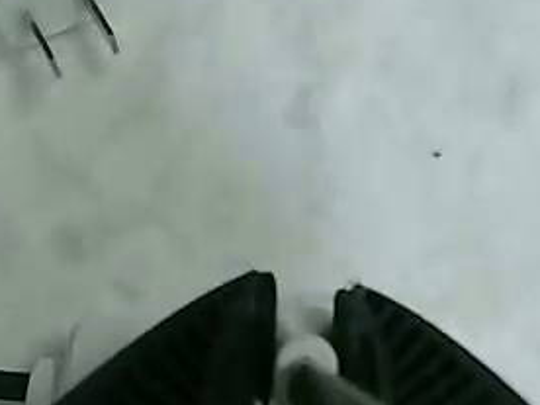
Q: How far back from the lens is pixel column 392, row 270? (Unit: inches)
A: about 7.1 inches
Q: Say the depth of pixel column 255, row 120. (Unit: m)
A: about 0.192 metres
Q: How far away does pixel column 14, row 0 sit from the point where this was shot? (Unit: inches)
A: about 7.6 inches
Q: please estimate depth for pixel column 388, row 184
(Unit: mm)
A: about 184 millimetres
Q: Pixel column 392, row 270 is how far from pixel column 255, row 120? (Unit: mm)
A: about 44 millimetres
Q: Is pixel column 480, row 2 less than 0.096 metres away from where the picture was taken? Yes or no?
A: no
